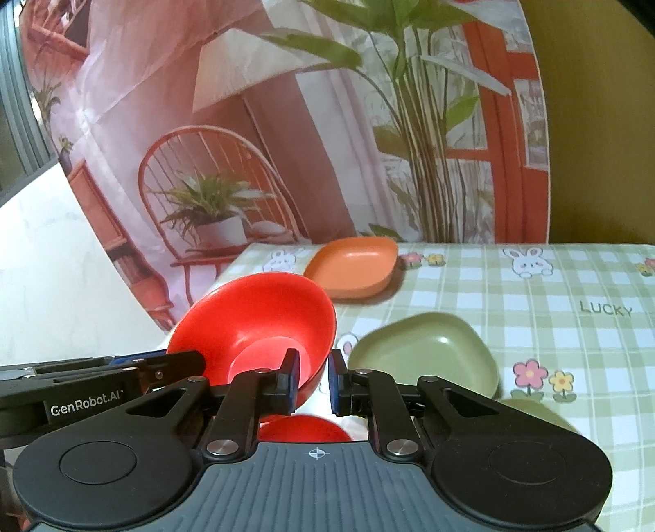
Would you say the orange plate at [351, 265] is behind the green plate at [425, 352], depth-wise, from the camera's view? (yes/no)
yes
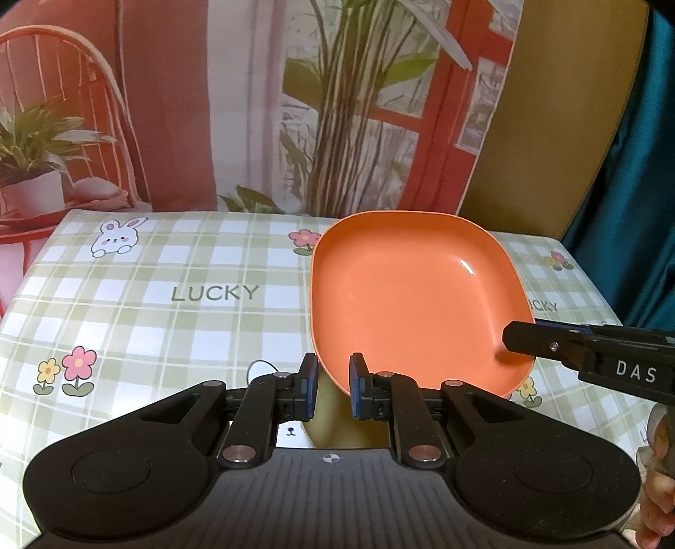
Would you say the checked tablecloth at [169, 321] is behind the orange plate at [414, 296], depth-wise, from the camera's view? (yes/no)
yes
